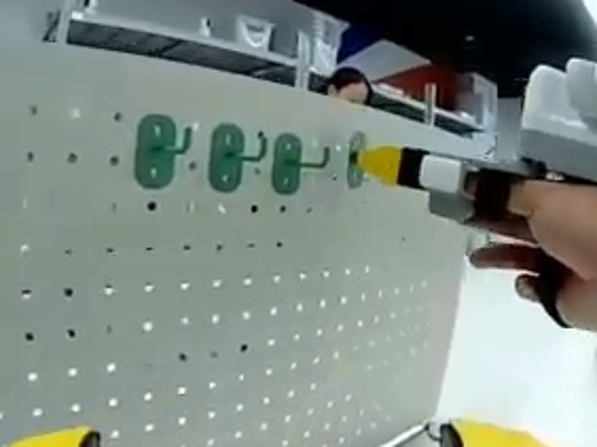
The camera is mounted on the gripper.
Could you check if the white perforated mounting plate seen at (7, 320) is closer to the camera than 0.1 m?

no

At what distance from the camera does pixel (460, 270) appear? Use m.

0.528

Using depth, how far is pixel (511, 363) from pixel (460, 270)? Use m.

0.383

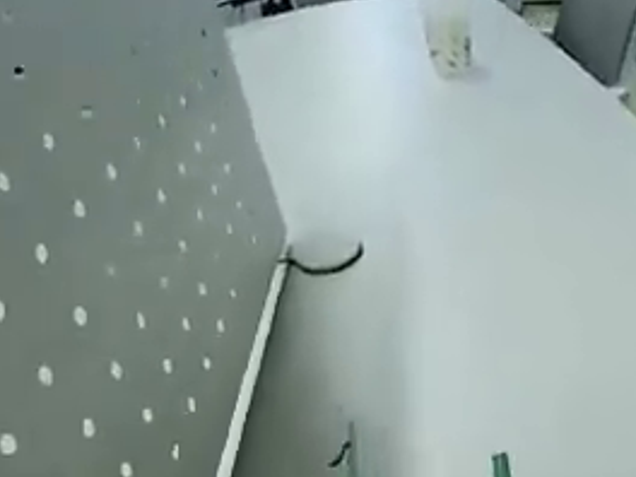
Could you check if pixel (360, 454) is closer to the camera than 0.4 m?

yes

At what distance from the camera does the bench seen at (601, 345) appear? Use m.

0.247

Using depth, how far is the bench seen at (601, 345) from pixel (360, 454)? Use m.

0.146

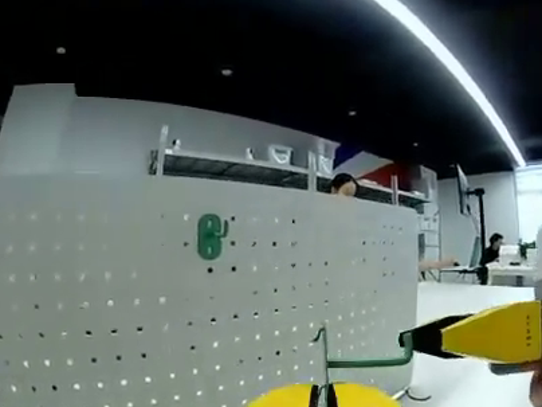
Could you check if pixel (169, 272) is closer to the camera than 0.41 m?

yes

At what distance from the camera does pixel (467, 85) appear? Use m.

2.143

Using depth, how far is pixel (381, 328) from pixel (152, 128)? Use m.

2.872

